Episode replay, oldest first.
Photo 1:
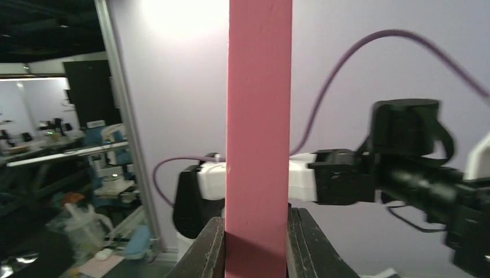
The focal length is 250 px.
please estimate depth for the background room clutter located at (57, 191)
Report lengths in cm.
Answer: 272.5 centimeters
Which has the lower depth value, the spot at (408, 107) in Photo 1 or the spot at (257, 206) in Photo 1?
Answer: The spot at (257, 206) in Photo 1
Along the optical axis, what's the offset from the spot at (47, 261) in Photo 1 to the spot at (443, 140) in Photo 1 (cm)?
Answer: -55.2 centimeters
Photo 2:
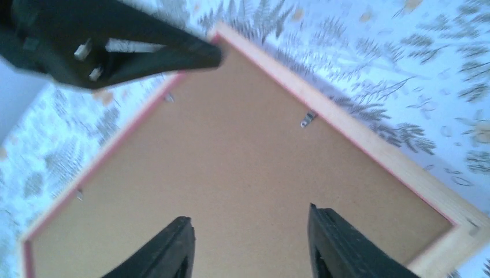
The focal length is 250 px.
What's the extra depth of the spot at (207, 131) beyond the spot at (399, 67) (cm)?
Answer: 6.2 centimeters
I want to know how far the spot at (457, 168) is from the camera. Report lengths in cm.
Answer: 17.8 centimeters
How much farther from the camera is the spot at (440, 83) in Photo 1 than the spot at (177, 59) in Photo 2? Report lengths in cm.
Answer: 46.3 centimeters
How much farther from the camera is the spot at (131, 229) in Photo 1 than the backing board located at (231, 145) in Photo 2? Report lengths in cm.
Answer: 72.0 centimeters
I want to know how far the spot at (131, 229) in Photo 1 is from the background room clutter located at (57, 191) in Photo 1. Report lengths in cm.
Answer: 239.4 centimeters
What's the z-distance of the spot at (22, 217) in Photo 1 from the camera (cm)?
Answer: 245.9 centimeters
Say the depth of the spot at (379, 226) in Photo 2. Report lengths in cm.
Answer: 17.9 centimeters
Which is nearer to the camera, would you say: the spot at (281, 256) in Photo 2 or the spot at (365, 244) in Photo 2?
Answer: The spot at (365, 244) in Photo 2
